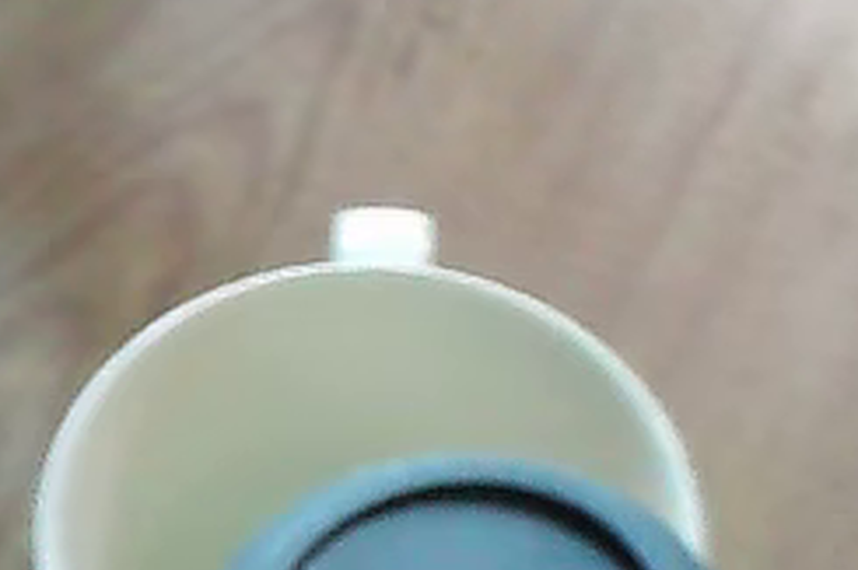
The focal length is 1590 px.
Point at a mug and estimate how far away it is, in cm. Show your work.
Pixel: (295, 379)
Endpoints: (35, 569), (608, 350)
Apparent span = √((608 − 35)² + (569 − 350)²) = 613 px
Actual span ≈ 8.1 cm
Depth = focal length × actual span ÷ apparent span = 1590 × 8.1 ÷ 613 = 21.0 cm
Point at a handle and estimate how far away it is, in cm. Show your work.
Pixel: (397, 239)
Endpoints: (330, 237), (436, 237)
Apparent span = 436 − 330 = 106 px
Actual span ≈ 1.6 cm
Depth = focal length × actual span ÷ apparent span = 1590 × 1.6 ÷ 106 = 24.0 cm
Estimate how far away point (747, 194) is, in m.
0.340
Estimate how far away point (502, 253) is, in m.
0.328
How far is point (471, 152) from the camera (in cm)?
34.4
